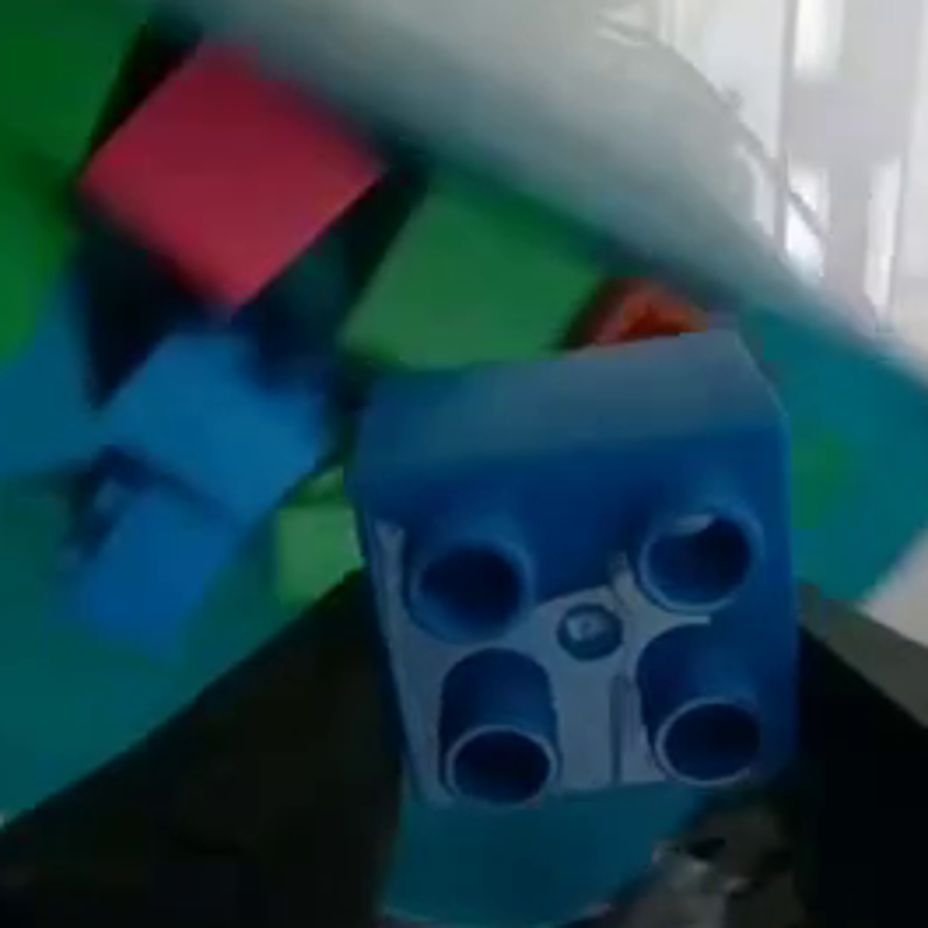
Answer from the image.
The width of the blue block seen at x=572, y=478 is 31 mm.
Straight-line distance, the long green brick seen at x=478, y=292 to the blue block seen at x=572, y=478: 97 mm.
Along the camera's viewing axis, the blue block seen at x=572, y=478 is 82 mm out.
